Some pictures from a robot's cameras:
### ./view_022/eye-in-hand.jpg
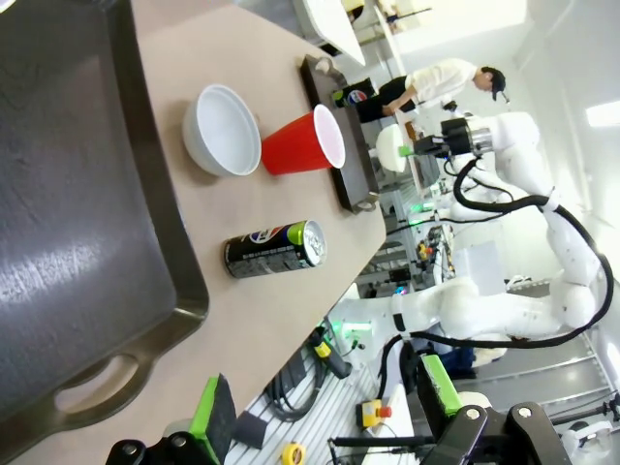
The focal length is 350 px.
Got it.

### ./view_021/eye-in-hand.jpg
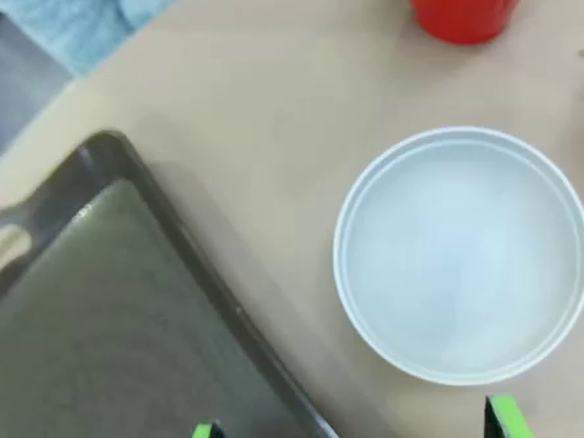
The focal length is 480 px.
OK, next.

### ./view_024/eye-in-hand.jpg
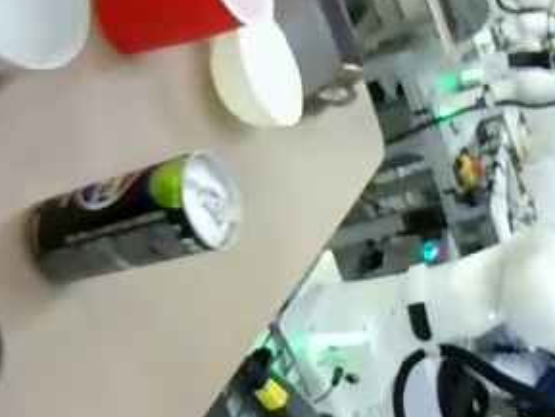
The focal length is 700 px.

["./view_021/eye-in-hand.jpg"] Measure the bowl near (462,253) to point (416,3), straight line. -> 14.6 cm.
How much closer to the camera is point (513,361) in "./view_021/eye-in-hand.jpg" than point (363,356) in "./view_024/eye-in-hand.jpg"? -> 88.9 cm.
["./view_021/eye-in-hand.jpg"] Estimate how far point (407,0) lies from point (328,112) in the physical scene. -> 9.7 cm.
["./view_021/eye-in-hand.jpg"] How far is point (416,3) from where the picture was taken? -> 25.1 cm.
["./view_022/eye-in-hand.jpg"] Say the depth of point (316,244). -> 39.1 cm.
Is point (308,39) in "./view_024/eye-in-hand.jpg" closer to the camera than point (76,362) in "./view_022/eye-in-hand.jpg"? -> Nope.
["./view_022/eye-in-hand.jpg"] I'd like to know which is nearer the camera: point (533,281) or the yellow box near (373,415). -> The yellow box near (373,415).
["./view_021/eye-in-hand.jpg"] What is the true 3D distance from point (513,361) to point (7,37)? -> 167.1 cm.
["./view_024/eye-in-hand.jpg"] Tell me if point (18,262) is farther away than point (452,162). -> Nope.
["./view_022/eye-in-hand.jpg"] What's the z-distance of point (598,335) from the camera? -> 329.8 cm.
